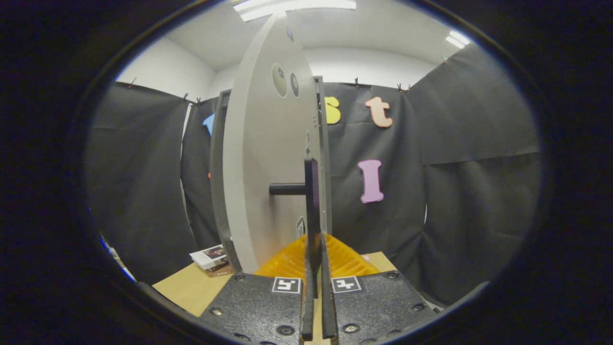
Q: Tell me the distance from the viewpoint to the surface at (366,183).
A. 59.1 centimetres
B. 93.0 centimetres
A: B
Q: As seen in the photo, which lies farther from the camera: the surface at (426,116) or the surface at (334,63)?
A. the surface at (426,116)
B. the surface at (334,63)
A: B
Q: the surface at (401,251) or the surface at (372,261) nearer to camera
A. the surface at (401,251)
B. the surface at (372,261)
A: B
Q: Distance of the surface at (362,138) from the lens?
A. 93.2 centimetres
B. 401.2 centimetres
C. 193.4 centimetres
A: A
